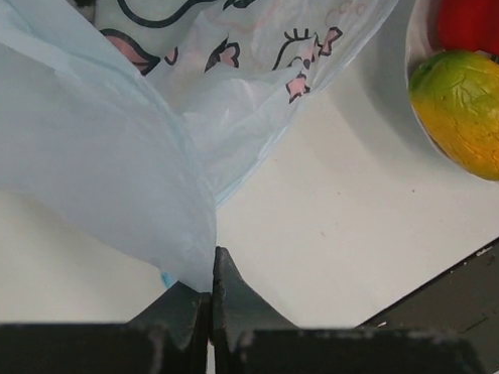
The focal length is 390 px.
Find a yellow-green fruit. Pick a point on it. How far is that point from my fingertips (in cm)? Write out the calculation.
Where the fingertips would meet: pixel (211, 251), depth ≈ 14.9 cm
Yellow-green fruit: pixel (476, 106), depth ≈ 24.1 cm
Forward = object depth - fingertip depth = 24.1 - 14.9 = 9.2 cm
Right of the fingertips ≈ 16.3 cm
Down from the fingertips ≈ -7.8 cm
Straight-line distance = sqrt(forward^2 + right^2 + down^2) = sqrt(9.2^2 + 16.3^2 + (-7.8)^2) = 20.3 cm
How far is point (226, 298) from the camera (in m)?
0.094
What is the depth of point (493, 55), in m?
0.263
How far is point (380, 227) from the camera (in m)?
0.346
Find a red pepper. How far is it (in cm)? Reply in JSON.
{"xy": [487, 15], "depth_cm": 24.3}
